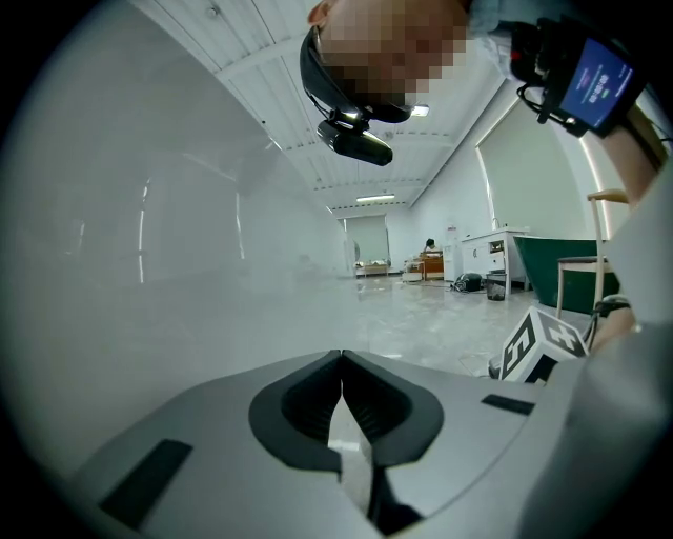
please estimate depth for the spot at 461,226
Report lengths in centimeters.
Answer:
Its depth is about 287.6 centimeters.
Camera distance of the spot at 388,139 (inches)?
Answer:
It's 84.5 inches away.
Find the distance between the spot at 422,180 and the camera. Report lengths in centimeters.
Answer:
398.1 centimeters.
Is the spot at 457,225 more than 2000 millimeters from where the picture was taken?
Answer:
yes
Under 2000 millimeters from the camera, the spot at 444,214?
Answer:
no
